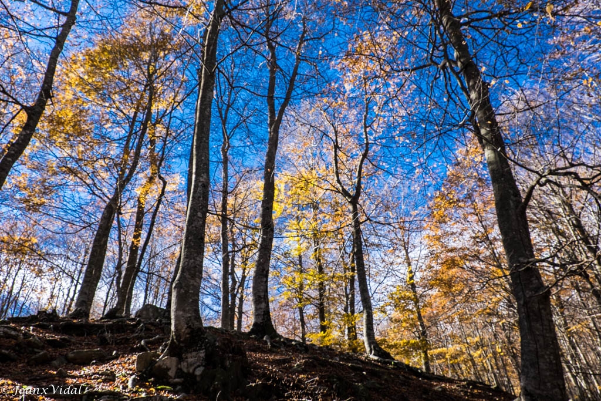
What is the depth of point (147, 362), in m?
3.26
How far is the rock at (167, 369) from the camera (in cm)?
310.4
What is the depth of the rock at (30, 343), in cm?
423.0
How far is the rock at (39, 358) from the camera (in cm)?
377.9
